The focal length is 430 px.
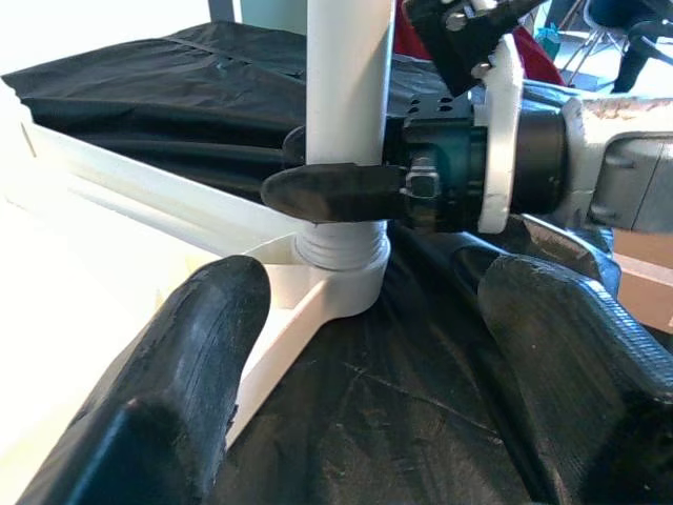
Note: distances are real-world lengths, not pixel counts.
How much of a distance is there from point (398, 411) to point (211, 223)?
6.10 inches

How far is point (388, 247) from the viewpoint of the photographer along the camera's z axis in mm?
234

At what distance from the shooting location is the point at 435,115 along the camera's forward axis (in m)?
0.18

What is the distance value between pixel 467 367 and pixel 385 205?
95mm

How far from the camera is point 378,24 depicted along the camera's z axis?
0.560ft

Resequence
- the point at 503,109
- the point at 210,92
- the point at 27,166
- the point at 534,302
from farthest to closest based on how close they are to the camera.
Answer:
the point at 210,92, the point at 27,166, the point at 503,109, the point at 534,302

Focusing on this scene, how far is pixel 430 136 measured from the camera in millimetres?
181

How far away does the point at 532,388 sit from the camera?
0.255 feet

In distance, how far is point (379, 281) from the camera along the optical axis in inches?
9.20

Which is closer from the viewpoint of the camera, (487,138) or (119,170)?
(487,138)

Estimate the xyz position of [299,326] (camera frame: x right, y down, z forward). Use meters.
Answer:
(-0.021, 0.035, 0.196)

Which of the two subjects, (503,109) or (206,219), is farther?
(206,219)

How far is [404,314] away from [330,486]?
101 mm

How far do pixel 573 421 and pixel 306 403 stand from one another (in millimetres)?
147

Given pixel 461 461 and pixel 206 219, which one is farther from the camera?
pixel 206 219

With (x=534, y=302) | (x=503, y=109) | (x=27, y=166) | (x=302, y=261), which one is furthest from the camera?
(x=27, y=166)

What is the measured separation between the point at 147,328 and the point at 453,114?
15.5 cm

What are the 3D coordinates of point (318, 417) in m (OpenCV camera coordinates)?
(-0.012, 0.075, 0.193)

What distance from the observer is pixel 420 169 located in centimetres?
17.1

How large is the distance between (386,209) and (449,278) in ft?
0.30

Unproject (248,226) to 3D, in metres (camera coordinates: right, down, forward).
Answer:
(-0.057, -0.013, 0.253)

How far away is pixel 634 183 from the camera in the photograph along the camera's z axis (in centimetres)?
16.6

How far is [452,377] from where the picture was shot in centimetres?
21.1
